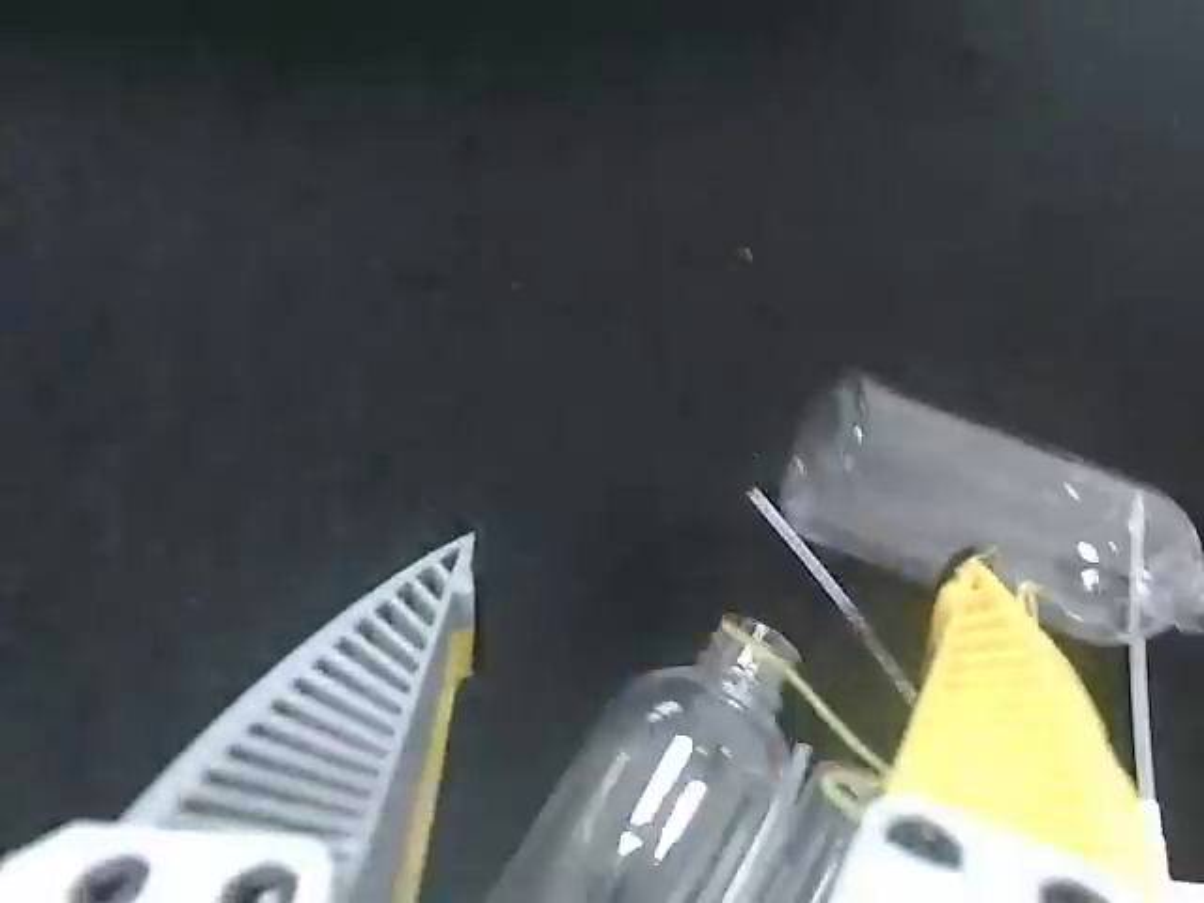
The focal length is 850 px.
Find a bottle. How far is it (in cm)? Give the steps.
Pixel: (649, 819)
Edges: (581, 751), (742, 851)
Size in pixels = sqrt((742 - 581)^2 + (851 - 751)^2) = 190 px
Physical size: about 3.7 cm
Distance = focal length * physical size / size in pixels = 850 * 3.7 / 190 = 16.6 cm
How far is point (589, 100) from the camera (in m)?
0.264
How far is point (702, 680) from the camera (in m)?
0.180
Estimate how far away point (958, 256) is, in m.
0.261
